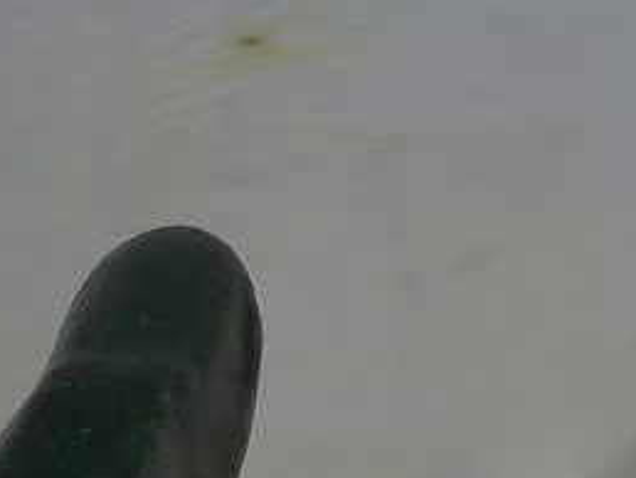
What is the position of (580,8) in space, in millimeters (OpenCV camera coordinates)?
(66, -58, 246)

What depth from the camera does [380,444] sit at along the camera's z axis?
1.182ft

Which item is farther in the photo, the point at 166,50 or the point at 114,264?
the point at 166,50

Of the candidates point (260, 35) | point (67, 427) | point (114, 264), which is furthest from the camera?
point (260, 35)

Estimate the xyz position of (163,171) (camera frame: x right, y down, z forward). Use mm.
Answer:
(-40, -17, 267)

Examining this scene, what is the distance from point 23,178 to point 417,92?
0.336 feet

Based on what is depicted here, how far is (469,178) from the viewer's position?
0.280 meters

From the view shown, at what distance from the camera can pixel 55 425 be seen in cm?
6.9

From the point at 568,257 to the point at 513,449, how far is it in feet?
0.333

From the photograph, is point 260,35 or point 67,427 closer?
point 67,427

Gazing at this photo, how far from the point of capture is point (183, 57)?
0.245 meters

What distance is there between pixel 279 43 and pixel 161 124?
0.037 metres

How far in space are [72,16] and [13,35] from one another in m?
0.014

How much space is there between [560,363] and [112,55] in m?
0.187

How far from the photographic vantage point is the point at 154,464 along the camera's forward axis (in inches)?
2.66

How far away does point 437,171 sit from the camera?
27.8 cm

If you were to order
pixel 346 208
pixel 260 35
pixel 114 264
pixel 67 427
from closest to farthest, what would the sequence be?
1. pixel 67 427
2. pixel 114 264
3. pixel 260 35
4. pixel 346 208

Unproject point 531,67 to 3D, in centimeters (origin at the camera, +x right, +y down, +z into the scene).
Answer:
(5.6, -4.5, 25.7)

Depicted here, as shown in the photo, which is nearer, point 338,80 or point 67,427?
point 67,427

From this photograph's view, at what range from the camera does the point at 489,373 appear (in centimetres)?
34.1

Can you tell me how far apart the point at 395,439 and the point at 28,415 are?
29.9 centimetres

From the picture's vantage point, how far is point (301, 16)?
0.241 meters

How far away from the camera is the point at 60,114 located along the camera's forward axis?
25.2 centimetres
